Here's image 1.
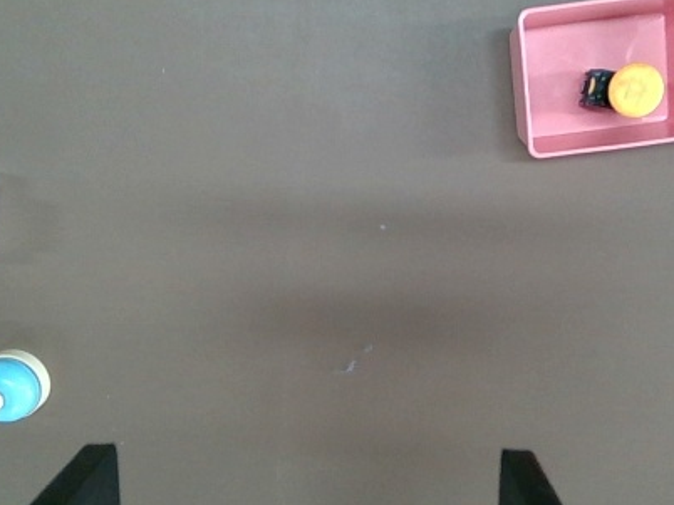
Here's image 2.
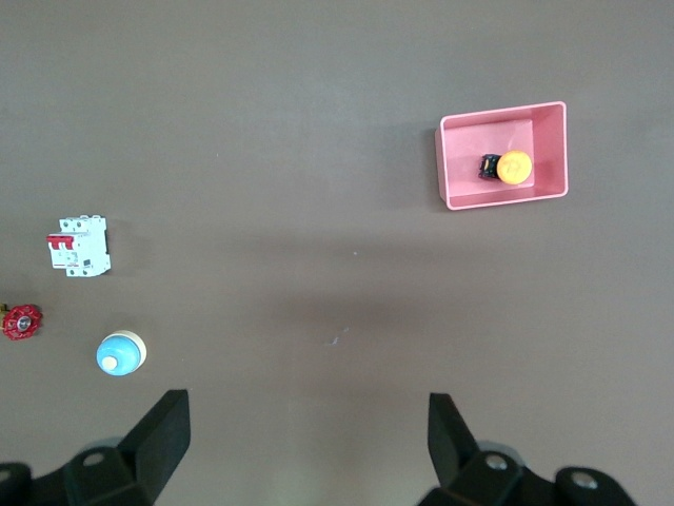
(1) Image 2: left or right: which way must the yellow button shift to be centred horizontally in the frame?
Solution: Left
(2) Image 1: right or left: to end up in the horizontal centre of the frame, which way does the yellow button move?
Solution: Left
